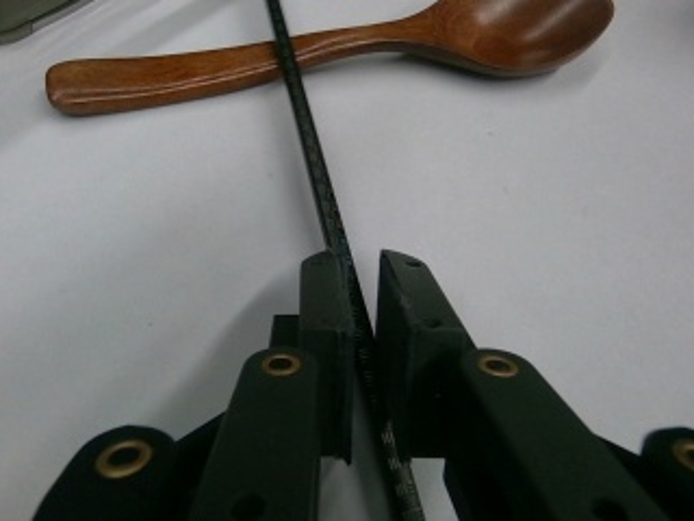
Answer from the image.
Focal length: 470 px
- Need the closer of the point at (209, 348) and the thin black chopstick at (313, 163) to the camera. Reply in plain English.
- The point at (209, 348).
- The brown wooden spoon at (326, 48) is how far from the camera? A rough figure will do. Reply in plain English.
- 15 centimetres.
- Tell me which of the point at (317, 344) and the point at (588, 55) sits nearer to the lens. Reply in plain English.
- Should be the point at (317, 344).
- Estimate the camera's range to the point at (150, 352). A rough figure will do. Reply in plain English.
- Somewhere near 10 centimetres.
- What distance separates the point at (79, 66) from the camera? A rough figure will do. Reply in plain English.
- Its depth is about 13 centimetres.
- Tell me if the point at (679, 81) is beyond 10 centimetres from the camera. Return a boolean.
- True
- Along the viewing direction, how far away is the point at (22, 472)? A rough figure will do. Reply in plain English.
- It's about 9 centimetres away.
